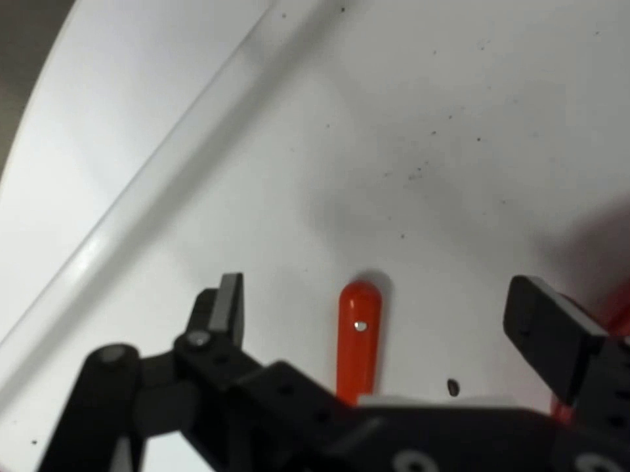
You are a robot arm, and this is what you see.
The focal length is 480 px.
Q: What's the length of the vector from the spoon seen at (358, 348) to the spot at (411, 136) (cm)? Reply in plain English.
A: The direct distance between the spoon seen at (358, 348) and the spot at (411, 136) works out to 9.0 centimeters.
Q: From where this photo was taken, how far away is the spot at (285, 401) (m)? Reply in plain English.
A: The spot at (285, 401) sits 0.087 meters from the camera.
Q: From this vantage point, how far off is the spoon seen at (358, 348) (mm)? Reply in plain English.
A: The z-distance from the camera to the spoon seen at (358, 348) is 207 millimeters.
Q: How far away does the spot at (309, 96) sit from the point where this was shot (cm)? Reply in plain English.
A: The estimated depth of the spot at (309, 96) from the camera is 18.6 centimeters.
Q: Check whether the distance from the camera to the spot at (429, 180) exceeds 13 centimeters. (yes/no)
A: Yes.
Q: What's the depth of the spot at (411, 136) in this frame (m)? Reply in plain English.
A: The range from the camera to the spot at (411, 136) is 0.190 meters.
